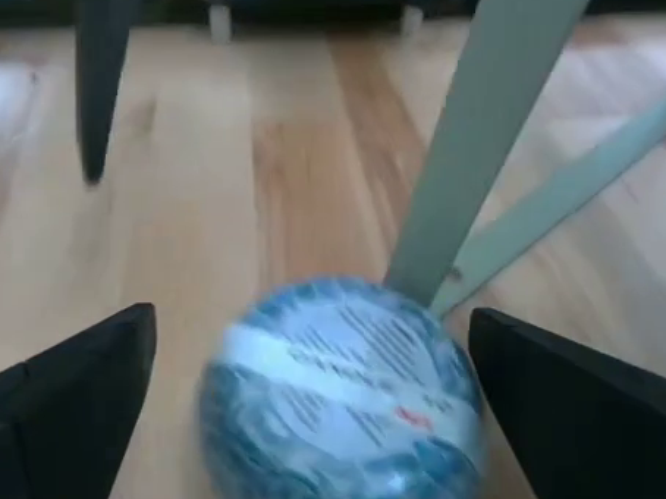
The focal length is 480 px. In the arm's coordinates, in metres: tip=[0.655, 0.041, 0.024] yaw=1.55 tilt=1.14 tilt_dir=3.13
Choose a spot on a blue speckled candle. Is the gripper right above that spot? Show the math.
Blue speckled candle: at (342, 392)
Going straight down, the gripper lands at: (317, 325)
Offset right in the picture ≈ 0.002 m
Offset up in the picture ≈ -0.022 m
Picture right, in the arm's axes = (cos(yaw), sin(yaw)) = (cos(1.55), sin(1.55)) = (0.021, 1.000)
Picture up, in the arm's axes = (-sin(yaw), cos(yaw)) = (-1.000, 0.021)
Move = offset right · picture right + offset up · picture up = 0.002 · (0.021, 1.000) + (-0.022) · (-1.000, 0.021) = (0.022, 0.002) m
Goal = tip + move = (0.655, 0.041) + (0.022, 0.002) = (0.677, 0.043) m
Length of the move = √(0.022² + 0.002²) = 0.022 m
Lined up (within 0.02 m)? 0.022 ≥ 0.02, so no
